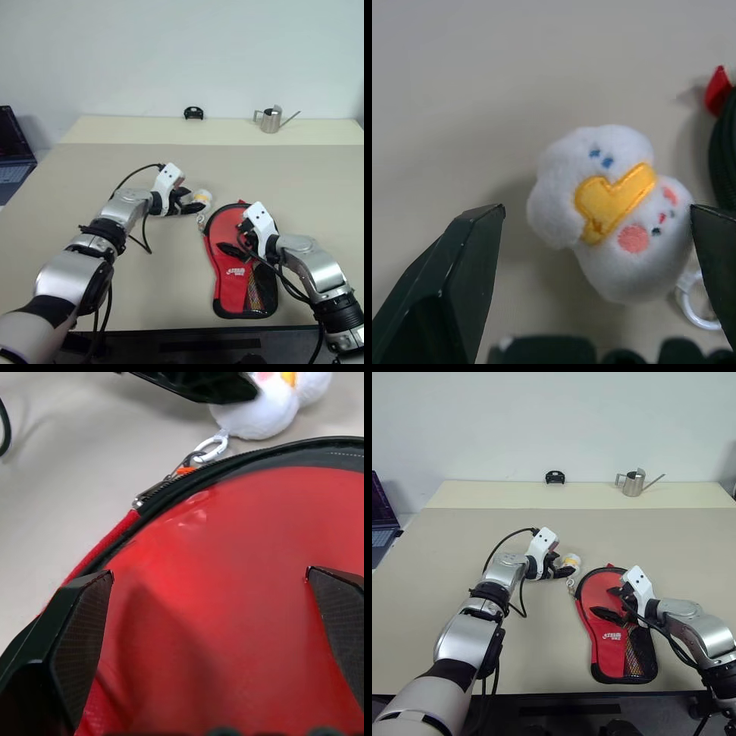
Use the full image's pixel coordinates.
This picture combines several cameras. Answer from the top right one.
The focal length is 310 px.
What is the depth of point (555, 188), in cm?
9.9
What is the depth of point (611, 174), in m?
0.101
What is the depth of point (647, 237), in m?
0.099
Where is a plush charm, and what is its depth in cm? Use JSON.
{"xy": [610, 208], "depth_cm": 9.8}
